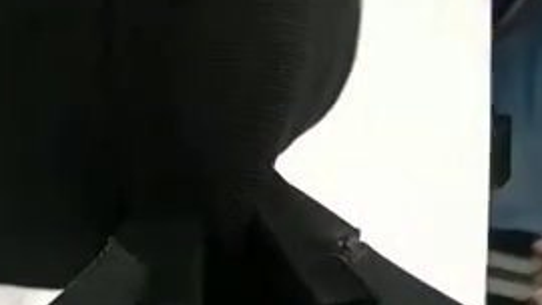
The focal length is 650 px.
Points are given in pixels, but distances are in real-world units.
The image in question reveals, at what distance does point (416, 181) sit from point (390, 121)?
28mm

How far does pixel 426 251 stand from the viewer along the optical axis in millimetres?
243

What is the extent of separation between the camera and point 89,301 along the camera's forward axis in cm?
6.2

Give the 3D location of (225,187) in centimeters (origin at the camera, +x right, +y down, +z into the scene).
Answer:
(-0.7, 0.5, 9.4)

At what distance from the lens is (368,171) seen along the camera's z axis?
209 mm

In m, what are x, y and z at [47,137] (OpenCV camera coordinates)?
(-0.039, -0.002, 0.108)

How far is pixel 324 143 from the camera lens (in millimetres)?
190

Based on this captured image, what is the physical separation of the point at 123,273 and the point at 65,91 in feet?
0.166

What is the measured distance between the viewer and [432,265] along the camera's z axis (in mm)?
247

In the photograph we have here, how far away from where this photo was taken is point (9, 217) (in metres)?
0.107

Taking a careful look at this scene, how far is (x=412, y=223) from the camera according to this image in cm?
23.3

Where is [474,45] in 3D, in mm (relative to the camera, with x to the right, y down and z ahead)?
(71, -39, 246)

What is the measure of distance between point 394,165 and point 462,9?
0.063m

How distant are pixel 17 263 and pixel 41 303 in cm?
2.0

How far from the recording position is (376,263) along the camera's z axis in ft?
0.243

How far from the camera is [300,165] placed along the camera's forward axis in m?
0.183
